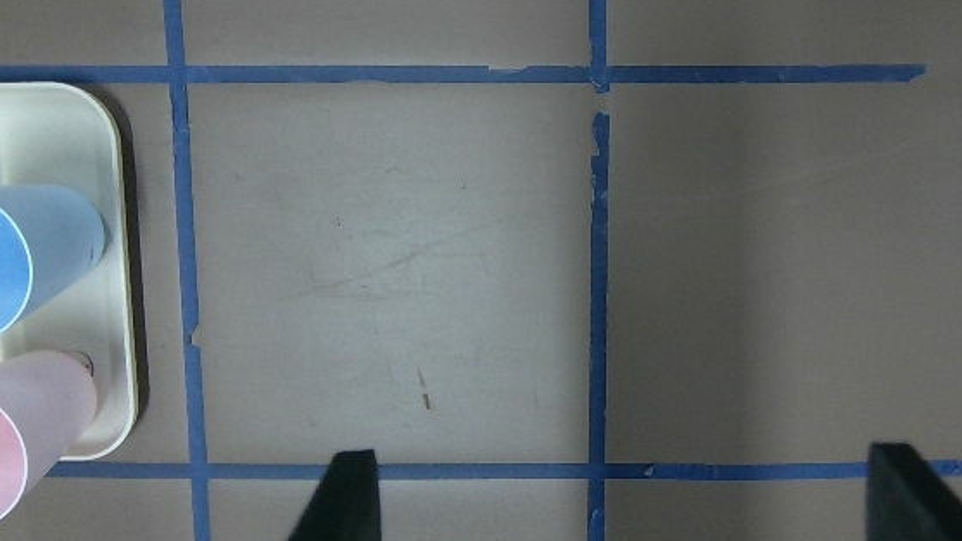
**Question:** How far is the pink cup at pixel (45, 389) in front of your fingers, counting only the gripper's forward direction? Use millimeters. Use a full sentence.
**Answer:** The axial distance from the jaws to the pink cup at pixel (45, 389) is 262 mm.

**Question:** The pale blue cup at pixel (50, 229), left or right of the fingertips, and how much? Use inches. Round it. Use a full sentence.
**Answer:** Seen from the wrist camera, the pale blue cup at pixel (50, 229) is offset from the fingertips by 11 in left.

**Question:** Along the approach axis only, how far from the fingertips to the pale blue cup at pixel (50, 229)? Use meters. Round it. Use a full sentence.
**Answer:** The pale blue cup at pixel (50, 229) lies ahead of the gripper tips, along the gripper axis, by 0.25 m.

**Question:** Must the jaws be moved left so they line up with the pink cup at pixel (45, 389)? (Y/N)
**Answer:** Y.

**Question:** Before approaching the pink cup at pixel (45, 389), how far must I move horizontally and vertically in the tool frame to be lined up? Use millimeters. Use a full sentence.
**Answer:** To line the gripper up with the pink cup at pixel (45, 389) in its own frame, it should move 291 mm left and 89 mm down.

